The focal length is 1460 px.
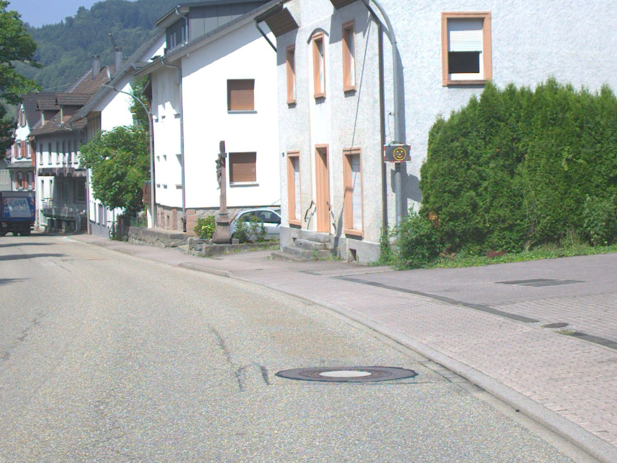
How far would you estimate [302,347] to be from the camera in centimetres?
1573

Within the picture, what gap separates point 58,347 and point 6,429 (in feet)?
18.9

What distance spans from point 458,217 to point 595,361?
17720 millimetres

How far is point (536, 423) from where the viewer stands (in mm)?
10296

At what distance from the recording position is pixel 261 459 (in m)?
8.78

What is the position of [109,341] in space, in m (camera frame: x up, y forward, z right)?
(-1.22, 16.29, -2.22)

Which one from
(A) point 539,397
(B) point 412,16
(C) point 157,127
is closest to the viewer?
(A) point 539,397

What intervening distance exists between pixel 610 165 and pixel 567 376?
1961 centimetres

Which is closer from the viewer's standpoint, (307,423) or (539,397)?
(307,423)

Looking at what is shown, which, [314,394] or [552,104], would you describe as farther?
[552,104]

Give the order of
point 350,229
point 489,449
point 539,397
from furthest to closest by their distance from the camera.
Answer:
1. point 350,229
2. point 539,397
3. point 489,449

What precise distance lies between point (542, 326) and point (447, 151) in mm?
14579

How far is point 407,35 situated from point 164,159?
1395 inches

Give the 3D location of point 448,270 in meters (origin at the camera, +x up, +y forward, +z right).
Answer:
(-0.76, 29.17, 2.78)

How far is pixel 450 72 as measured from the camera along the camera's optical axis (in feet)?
116

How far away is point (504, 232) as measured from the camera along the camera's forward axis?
101ft

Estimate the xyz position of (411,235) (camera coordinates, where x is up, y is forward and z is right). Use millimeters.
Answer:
(-99, 31116, 2184)

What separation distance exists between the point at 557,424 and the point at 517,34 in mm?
26569

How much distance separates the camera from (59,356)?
14814mm

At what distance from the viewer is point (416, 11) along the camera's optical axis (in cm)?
3515

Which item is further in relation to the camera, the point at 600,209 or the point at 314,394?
the point at 600,209

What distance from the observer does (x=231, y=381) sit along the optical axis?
1281 cm

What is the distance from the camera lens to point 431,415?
34.6ft
